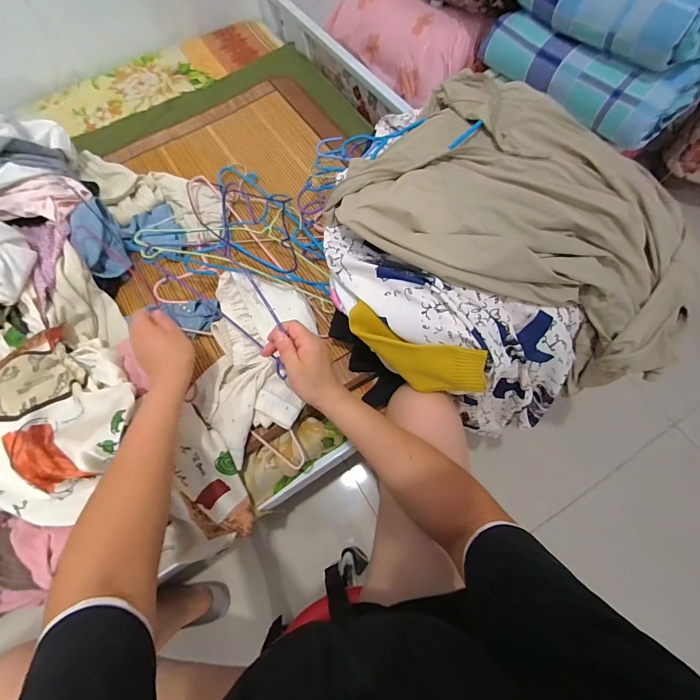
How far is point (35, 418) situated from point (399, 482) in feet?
1.59

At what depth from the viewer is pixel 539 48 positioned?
2.740 feet

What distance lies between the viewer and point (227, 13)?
104.3 centimetres

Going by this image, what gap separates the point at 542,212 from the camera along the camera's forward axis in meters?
0.43

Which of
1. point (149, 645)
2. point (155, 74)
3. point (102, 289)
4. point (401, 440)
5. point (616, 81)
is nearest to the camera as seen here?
point (149, 645)

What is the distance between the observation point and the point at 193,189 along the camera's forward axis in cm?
74.9

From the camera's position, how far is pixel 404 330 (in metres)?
0.47

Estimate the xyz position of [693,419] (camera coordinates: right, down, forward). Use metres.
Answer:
(0.947, 0.193, 0.956)

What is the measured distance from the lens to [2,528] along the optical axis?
1.627 ft

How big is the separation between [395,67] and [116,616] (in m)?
1.39

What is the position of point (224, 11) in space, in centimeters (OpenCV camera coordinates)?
(-37.6, -101.2, 103.5)

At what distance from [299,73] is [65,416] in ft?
3.14

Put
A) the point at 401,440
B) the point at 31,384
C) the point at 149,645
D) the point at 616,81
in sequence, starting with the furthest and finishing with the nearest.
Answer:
1. the point at 616,81
2. the point at 31,384
3. the point at 401,440
4. the point at 149,645

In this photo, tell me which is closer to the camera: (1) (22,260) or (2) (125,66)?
(1) (22,260)

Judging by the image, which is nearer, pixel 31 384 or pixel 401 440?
pixel 401 440

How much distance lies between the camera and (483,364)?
455 millimetres

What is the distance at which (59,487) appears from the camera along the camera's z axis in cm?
45.5

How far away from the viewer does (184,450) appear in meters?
0.52

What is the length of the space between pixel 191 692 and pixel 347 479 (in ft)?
1.70

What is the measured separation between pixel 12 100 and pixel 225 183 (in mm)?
716

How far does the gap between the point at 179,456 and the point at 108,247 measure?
1.446 feet

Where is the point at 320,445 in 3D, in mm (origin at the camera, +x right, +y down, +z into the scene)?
(-50, 161, 585)

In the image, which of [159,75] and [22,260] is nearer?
[22,260]
